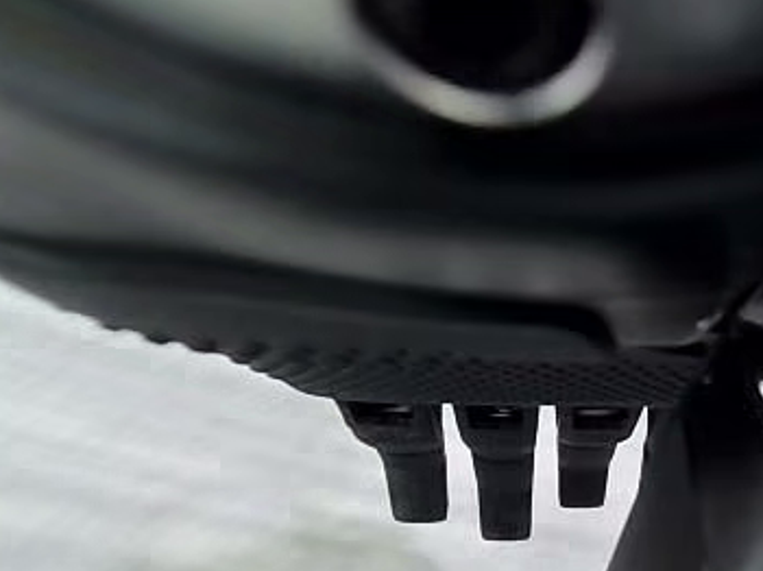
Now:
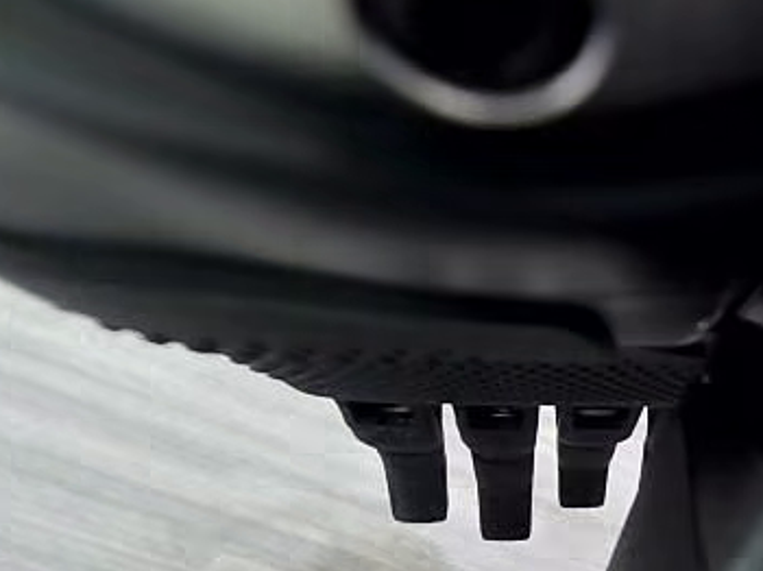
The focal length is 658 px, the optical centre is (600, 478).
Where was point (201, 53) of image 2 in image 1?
on the gripper
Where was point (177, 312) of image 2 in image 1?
on the gripper
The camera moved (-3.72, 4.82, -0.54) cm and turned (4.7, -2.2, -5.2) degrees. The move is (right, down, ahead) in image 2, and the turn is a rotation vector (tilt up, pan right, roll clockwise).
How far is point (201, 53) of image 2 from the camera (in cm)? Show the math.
Same point in image 1: it moves with the camera, so can't triangulate
Depth by eye: about 4.5 cm
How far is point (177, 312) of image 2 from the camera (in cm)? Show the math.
Same point in image 1: it moves with the camera, so can't triangulate
Depth by eye: about 6.4 cm
